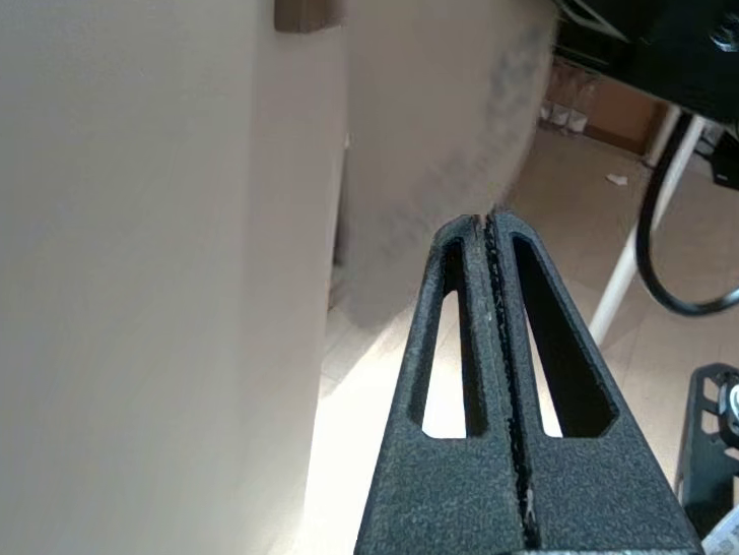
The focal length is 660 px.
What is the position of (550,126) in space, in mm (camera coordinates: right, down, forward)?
(663, -544, 2344)

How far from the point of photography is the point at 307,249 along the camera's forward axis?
600 millimetres

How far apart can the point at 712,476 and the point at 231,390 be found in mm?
433

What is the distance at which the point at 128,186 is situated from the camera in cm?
39.0

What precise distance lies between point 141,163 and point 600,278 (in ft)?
4.924

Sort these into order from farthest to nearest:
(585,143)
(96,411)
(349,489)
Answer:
(585,143) → (349,489) → (96,411)

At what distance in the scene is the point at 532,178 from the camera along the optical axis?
6.834ft

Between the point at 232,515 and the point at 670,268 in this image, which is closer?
the point at 232,515

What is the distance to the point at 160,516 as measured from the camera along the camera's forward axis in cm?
60.5

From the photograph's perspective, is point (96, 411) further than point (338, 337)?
No

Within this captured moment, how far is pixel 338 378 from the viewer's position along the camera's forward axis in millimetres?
1379

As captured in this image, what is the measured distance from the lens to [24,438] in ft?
1.379

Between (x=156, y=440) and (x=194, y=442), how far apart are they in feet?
0.178

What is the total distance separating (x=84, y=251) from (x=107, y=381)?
11.2 cm

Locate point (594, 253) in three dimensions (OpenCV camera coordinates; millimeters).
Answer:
(622, -64, 1772)

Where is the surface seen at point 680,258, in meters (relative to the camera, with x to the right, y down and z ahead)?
(0.890, -0.052, 1.815)

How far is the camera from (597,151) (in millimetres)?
2236

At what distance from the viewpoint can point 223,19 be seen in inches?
15.08

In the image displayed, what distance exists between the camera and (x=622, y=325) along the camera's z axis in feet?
5.080

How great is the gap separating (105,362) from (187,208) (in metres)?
0.113

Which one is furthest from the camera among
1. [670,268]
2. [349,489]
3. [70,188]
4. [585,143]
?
[585,143]

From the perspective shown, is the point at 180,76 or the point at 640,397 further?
the point at 640,397

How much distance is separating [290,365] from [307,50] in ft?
1.107
